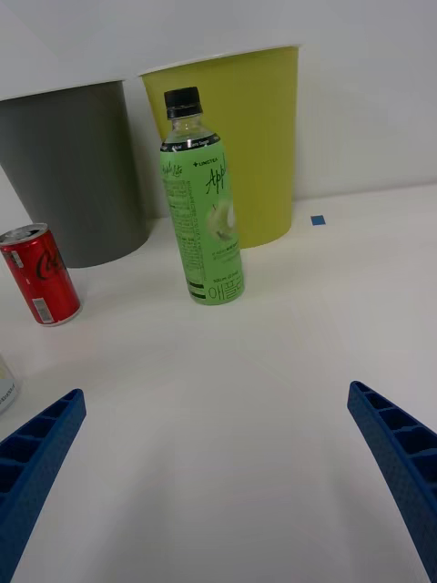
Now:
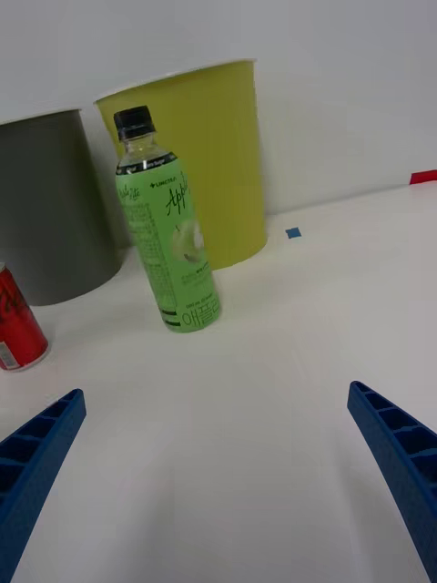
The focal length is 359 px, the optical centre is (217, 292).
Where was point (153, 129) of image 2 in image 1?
[200, 110]
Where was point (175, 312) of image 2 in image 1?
[202, 285]
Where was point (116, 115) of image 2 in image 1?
[166, 93]
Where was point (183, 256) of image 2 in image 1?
[216, 233]
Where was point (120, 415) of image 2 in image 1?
[148, 373]
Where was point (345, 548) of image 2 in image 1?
[345, 499]
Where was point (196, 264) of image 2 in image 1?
[227, 242]
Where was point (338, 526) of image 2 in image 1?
[340, 481]
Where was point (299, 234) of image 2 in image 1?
[323, 222]
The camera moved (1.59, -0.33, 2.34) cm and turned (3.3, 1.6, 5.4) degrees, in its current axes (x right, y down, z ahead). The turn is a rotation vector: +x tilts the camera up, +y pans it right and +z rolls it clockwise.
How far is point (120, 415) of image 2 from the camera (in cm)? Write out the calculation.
Match in image 1: (148, 373)
Lens distortion: small
Without the rotation = (148, 373) rotated by (-3.3, -1.6, -5.4) degrees = (146, 402)
Parallax in x = 146 − 120 = 26 px
Pixels from centre = 146 − 217 = -71 px
Depth = (focal length × move right − pixels from centre × move ahead) / parallax = (359 × 1.59 − (-71) × 2.34) / 26 = (570.81 − (-166.14)) / 26 = 736.95 / 26 = 28.3 cm
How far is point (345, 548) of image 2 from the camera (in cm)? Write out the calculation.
Match in image 1: (345, 499)
Lens distortion: small
Without the rotation = (345, 499) rotated by (-3.3, -1.6, -5.4) degrees = (358, 512)
Parallax in y = 512 − 548 = -36 px
Pixels from centre = 512 − 292 = 220 px
Depth = (focal length × move down − pixels from centre × move ahead) / parallax = (359 × (-0.33) − 220 × 2.34) / (-36) = (-118.47 − 514.8) / (-36) = -633.27 / (-36) = 17.6 cm
